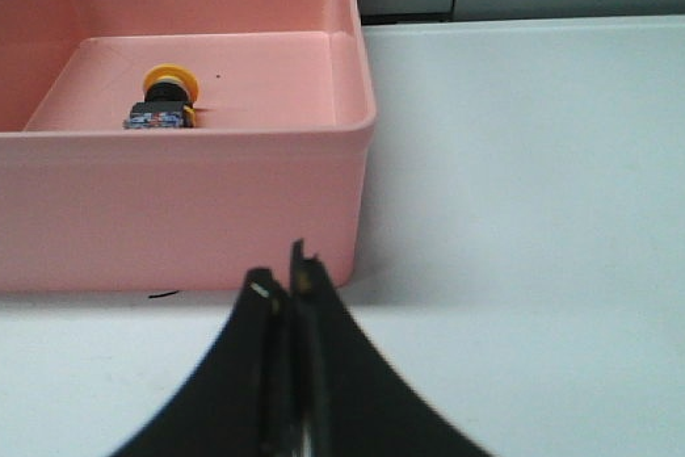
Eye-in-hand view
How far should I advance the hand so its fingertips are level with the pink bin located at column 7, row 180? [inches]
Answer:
I'd say 6.1 in.
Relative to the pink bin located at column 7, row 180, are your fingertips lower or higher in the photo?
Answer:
In the photo, the fingertips appear lower than the pink bin located at column 7, row 180.
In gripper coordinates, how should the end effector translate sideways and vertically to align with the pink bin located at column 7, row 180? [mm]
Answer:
Move the gripper 118 mm left and 43 mm down.
